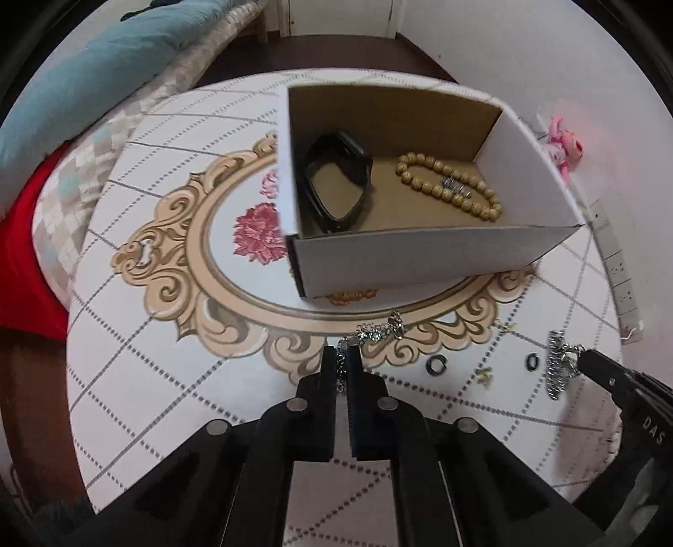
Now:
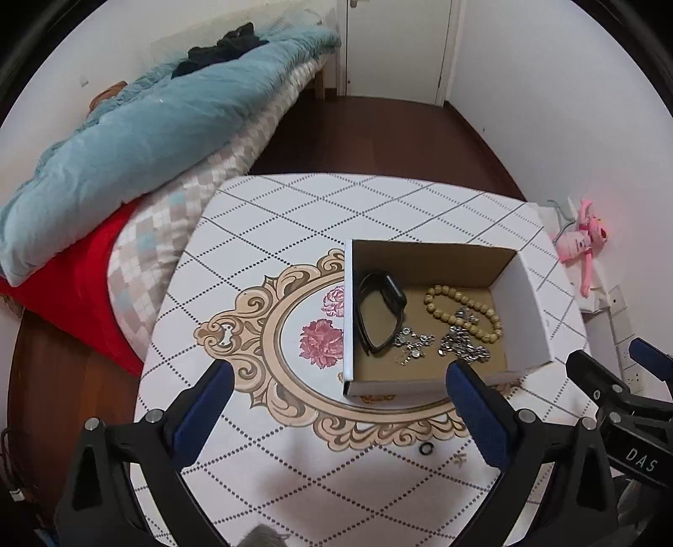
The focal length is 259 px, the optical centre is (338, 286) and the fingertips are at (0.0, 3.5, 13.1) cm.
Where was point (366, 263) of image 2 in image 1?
[311, 120]
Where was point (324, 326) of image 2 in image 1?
[264, 211]
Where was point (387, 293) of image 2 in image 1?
[344, 156]
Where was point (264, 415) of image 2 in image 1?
[195, 348]
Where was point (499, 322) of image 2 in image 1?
[496, 196]
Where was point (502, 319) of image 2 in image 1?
[497, 193]
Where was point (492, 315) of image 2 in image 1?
[485, 188]
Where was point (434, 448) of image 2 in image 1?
[447, 363]
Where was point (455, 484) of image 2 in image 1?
[484, 413]
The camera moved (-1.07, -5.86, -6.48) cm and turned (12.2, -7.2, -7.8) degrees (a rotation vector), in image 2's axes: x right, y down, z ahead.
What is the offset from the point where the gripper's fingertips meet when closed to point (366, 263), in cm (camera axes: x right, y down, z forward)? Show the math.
Same point in image 1: (311, 120)
Lens distortion: too large to triangulate
Depth ≈ 23.8 cm
Right of the camera = (x - centre x) × depth / focal length = (366 - 338) × 23.8 / 259 = 2.6 cm
Down from the camera = (y - centre y) × depth / focal length = (263 - 286) × 23.8 / 259 = -2.1 cm
From the fingertips = (right, down, depth) - fingertips = (2.6, -2.1, 23.8) - (0.0, 3.5, 13.1) = (2.6, -5.6, 10.7) cm
Is that point where the fingertips would close? no
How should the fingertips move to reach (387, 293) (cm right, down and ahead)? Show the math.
Same point in image 1: (344, 156)
Lens distortion: too large to triangulate
Depth ≈ 24.6 cm
Right of the camera = (x - centre x) × depth / focal length = (387 - 338) × 24.6 / 259 = 4.7 cm
Down from the camera = (y - centre y) × depth / focal length = (293 - 286) × 24.6 / 259 = 0.7 cm
From the fingertips = (right, down, depth) - fingertips = (4.7, 0.7, 24.6) - (0.0, 3.5, 13.1) = (4.7, -2.8, 11.5) cm
Is that point where the fingertips would close? no
